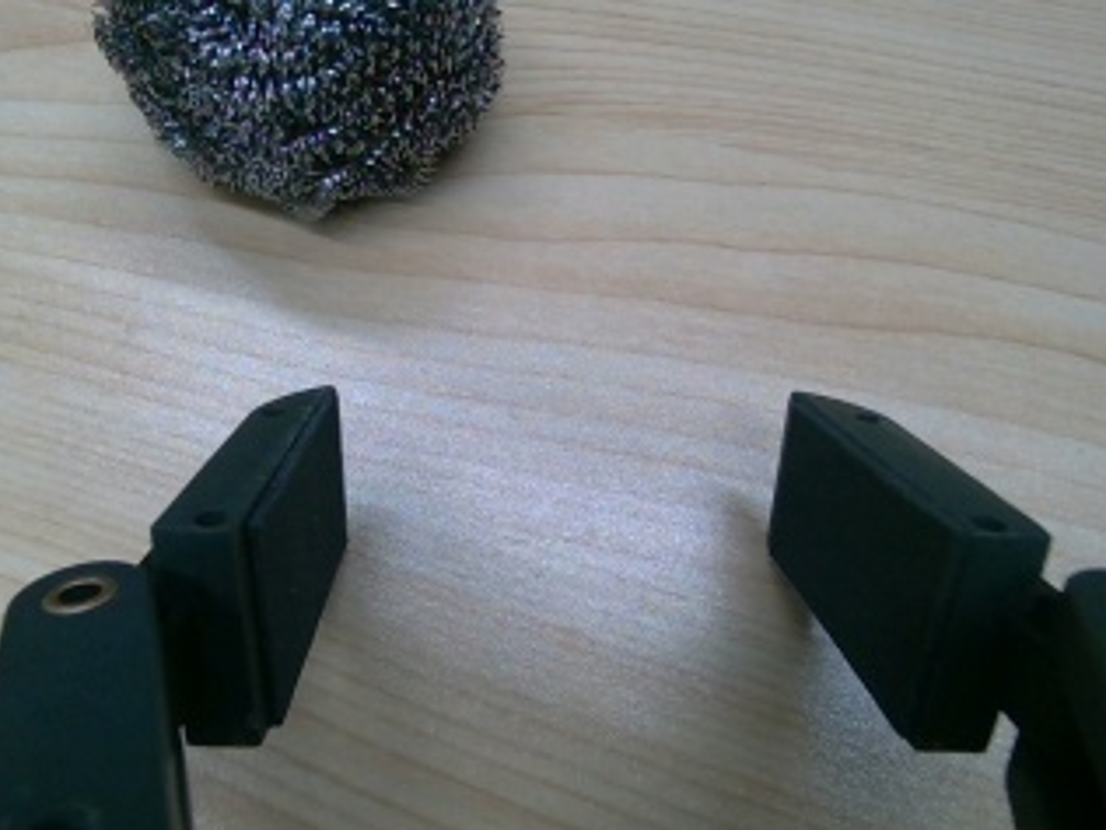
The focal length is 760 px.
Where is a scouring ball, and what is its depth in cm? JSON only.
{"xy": [313, 96], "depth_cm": 11.2}
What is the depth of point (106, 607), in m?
0.060
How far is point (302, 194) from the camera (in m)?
0.126
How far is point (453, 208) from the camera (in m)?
0.139
